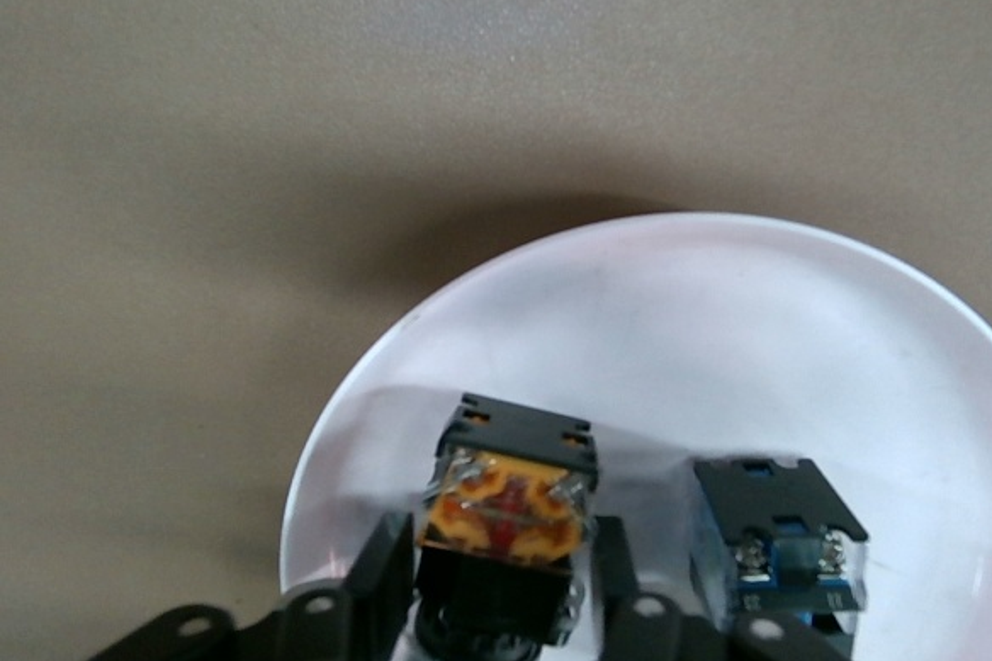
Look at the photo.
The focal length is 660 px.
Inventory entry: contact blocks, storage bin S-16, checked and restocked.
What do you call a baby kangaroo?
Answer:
A joey
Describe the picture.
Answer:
A black robot gripper is around a black and orange component over a round white plate, with a black and blue component to its right.
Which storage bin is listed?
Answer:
S-16
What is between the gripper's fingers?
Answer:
A black and orange block-shaped component
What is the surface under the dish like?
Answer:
It is a plain, brownish-beige surface.
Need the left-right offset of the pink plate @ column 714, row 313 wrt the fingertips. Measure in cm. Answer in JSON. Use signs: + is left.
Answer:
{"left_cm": -4.9}
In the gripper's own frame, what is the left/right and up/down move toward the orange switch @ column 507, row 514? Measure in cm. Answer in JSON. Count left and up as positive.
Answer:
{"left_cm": -0.2, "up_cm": 2.3}
